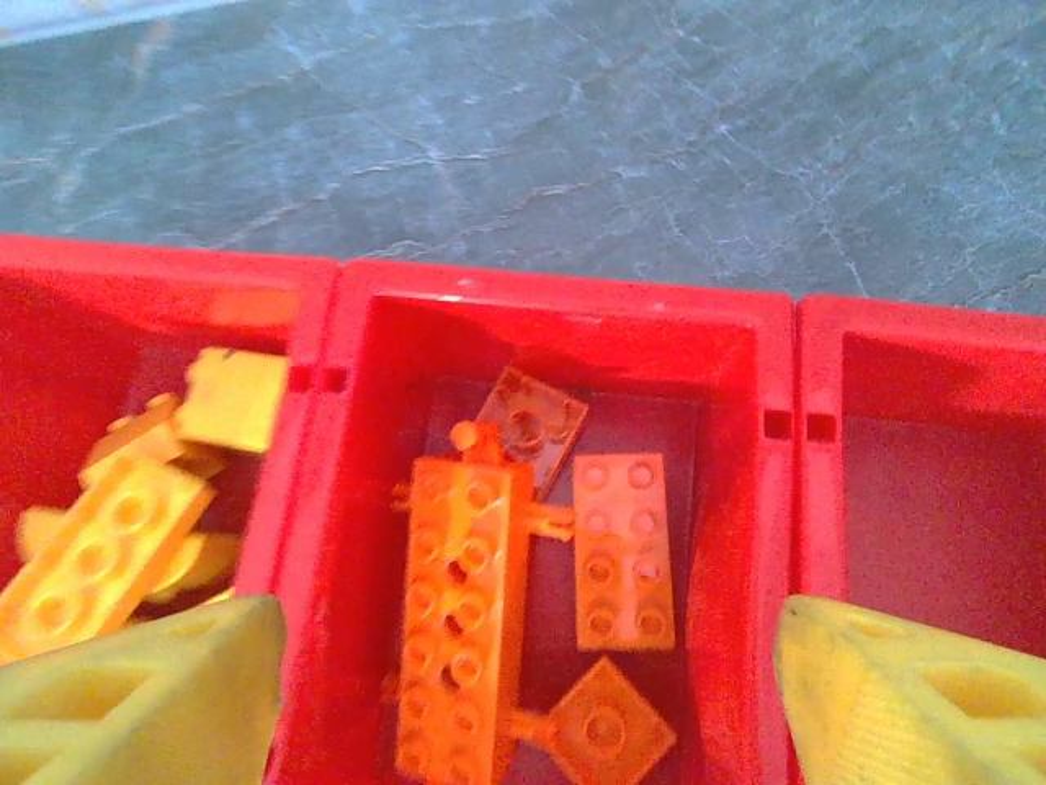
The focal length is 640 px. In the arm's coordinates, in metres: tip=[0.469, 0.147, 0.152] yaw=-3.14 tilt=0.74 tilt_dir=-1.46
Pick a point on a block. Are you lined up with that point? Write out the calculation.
Block: at (623, 560)
Going straight down, the gripper lands at: (570, 597)
Gap right in the image ≈ 0.018 m
Gap up in the image ≈ 0.012 m
Image right, in the arm's axes = (cos(yaw), sin(yaw)) = (cos(-3.14), sin(-3.14)) = (-1.000, -0.002)
Image up, in the arm's axes = (-sin(yaw), cos(yaw)) = (0.002, -1.000)
Move = gap right × image right + gap up × image up = 0.018 × (-1.000, -0.002) + 0.012 × (0.002, -1.000) = (-0.018, -0.012) m
Target = tip + move = (0.469, 0.147) + (-0.018, -0.012) = (0.451, 0.135) m
Distance to move = √((-0.018)² + (-0.012)²) = 0.022 m
Lined up (within 0.02 m)? 0.022 ≥ 0.02, so no
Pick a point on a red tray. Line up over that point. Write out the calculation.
Red tray: at (680, 368)
Going straight down, the gripper lands at: (570, 597)
Gap right in the image ≈ 0.037 m
Gap up in the image ≈ 0.068 m
Image right, in the arm's axes = (cos(yaw), sin(yaw)) = (cos(-3.14), sin(-3.14)) = (-1.000, -0.002)
Image up, in the arm's axes = (-sin(yaw), cos(yaw)) = (0.002, -1.000)
Move = gap right × image right + gap up × image up = 0.037 × (-1.000, -0.002) + 0.068 × (0.002, -1.000) = (-0.037, -0.068) m
Target = tip + move = (0.469, 0.147) + (-0.037, -0.068) = (0.432, 0.079) m
Distance to move = √((-0.037)² + (-0.068)²) = 0.077 m
Lined up to begin with (within 0.02 m)? 0.077 ≥ 0.02, so no
